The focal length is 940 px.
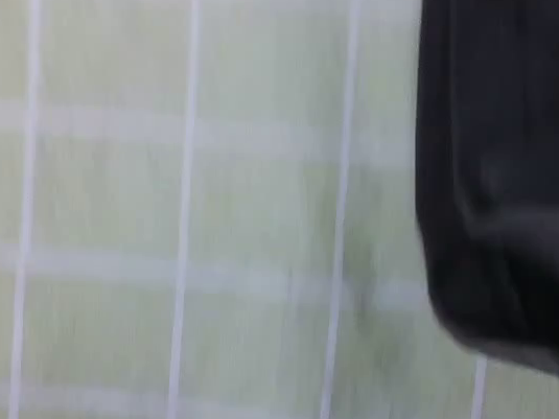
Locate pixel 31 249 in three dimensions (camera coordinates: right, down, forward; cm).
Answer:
(-7.6, 1.2, 29.1)

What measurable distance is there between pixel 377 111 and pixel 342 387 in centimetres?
8.5

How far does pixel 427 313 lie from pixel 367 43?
0.275ft

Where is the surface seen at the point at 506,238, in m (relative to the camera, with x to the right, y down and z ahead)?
(0.065, 0.008, 0.268)

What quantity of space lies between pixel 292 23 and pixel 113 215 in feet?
0.26

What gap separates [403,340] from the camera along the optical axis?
0.940 feet

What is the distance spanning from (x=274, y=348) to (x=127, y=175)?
0.07 metres

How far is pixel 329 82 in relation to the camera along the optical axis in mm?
284

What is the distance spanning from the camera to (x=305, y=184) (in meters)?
0.29

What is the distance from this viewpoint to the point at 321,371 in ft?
0.95

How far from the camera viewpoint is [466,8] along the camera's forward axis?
27.1cm

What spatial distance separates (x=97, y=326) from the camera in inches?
11.46

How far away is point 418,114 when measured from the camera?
276mm

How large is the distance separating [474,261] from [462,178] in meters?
0.03

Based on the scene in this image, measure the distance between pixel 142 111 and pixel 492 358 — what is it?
12.9 cm

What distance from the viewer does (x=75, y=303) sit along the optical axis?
0.29m

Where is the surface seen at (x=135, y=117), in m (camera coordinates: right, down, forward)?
(-0.043, -0.028, 0.287)

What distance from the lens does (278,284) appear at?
28.8 cm
